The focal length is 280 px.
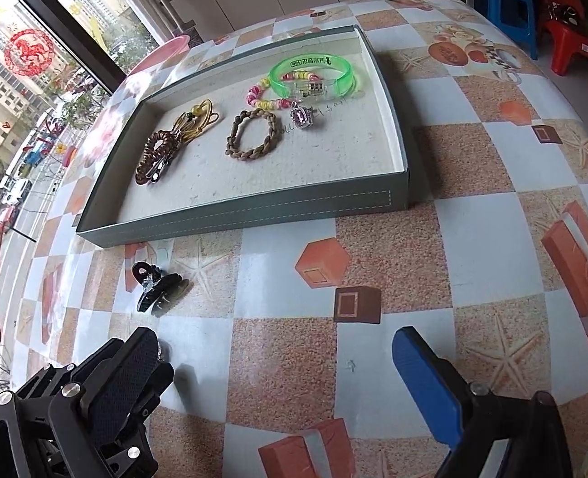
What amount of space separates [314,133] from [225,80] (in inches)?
6.65

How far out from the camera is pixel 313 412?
0.414 ft

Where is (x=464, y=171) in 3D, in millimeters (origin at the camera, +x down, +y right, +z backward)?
(-46, 114, -157)

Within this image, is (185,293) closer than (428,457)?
No

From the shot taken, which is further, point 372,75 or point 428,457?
point 372,75

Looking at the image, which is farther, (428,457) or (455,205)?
(455,205)

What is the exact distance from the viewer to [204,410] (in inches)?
5.61

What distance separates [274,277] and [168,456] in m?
0.147

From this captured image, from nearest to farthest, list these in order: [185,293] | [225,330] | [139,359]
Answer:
[139,359] → [225,330] → [185,293]

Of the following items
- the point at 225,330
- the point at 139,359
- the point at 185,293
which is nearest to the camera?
the point at 139,359

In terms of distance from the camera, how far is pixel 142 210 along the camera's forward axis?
241 millimetres

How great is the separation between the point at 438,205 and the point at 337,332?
97mm

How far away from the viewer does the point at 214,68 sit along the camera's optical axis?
275mm

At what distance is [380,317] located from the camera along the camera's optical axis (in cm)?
13.9

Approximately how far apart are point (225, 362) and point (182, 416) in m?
0.051

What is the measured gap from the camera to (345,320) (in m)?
0.144

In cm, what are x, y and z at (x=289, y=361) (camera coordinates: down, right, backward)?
(6.7, -0.2, -14.3)

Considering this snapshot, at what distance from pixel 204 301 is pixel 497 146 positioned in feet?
0.776

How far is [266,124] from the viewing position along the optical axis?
229 millimetres

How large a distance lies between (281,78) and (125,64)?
53.73 inches

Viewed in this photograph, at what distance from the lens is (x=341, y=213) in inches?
6.58

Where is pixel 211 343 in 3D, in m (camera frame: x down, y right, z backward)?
(0.066, -0.052, -0.162)

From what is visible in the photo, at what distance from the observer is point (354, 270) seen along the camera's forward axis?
15.5 cm
